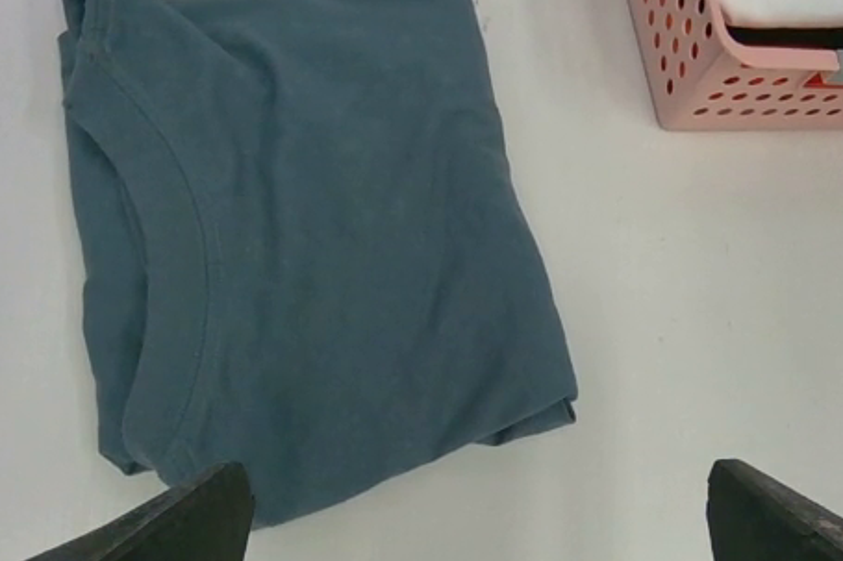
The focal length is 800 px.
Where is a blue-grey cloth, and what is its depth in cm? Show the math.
Position in the image: (325, 326)
Opposite edges: (83, 255), (514, 195)
Size in pixels = sqrt((514 - 83)^2 + (255 - 195)^2) = 435 px
True size ≈ 19.6 cm
Depth = focal length * true size / size in pixels = 800 * 19.6 / 435 = 36.0 cm
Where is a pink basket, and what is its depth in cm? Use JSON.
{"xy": [727, 86], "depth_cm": 41.5}
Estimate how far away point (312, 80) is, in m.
0.374
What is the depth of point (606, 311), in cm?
41.8
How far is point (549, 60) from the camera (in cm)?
45.0
